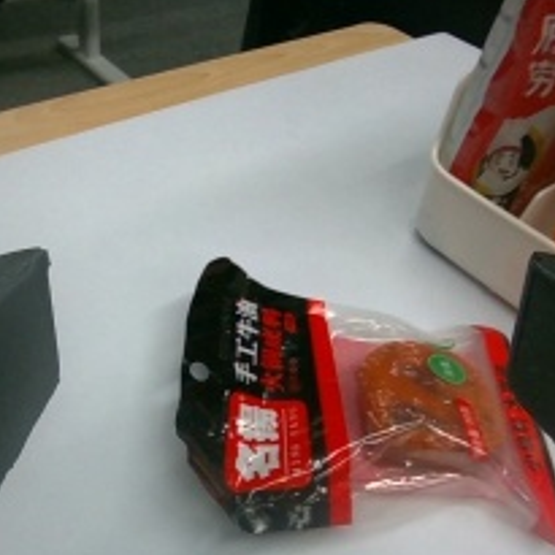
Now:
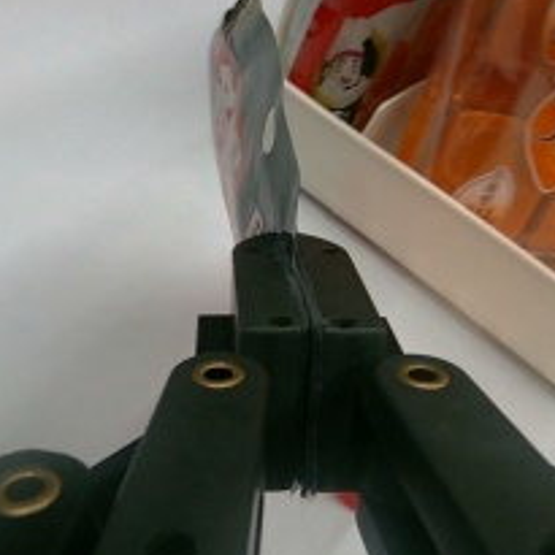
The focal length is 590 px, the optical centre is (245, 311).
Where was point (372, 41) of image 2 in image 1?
[529, 138]
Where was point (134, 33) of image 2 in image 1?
[308, 135]
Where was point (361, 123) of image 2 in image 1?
[519, 208]
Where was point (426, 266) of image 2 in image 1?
out of view
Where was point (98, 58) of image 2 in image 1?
[279, 156]
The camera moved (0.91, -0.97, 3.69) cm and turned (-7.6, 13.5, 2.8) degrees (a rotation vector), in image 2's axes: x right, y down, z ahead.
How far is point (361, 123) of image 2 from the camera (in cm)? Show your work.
Same point in image 1: (519, 208)
Lens distortion: small
Corrected for the turn = (519, 208) rotated by (7.6, -13.5, -2.8) degrees = (363, 126)
Shift in y = 126 - 123 = 3 px, too small to triangulate
Estimated depth ≈ 29.0 cm
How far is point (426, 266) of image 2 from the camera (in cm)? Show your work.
Same point in image 1: out of view, so can't triangulate
Estimated depth ≈ 27.0 cm
